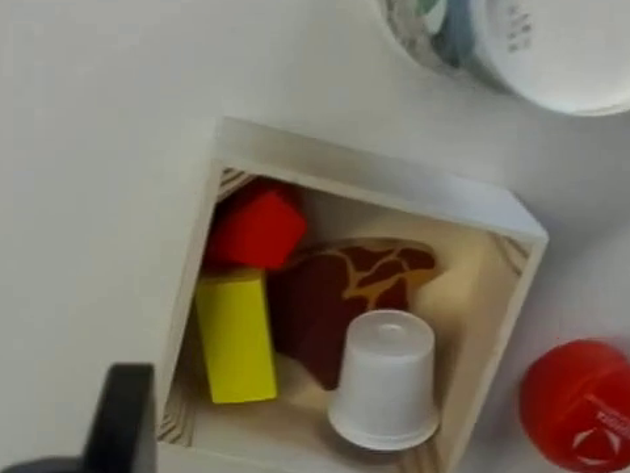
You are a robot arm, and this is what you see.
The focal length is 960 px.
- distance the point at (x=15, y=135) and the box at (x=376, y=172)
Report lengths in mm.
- 156 mm.
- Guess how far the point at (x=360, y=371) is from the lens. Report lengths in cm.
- 41.0 cm.
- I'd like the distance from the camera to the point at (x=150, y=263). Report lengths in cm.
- 43.6 cm.
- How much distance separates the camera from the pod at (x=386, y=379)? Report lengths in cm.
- 40.6 cm.
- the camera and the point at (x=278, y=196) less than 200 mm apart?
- No.
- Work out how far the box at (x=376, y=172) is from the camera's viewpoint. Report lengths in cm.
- 39.6 cm.
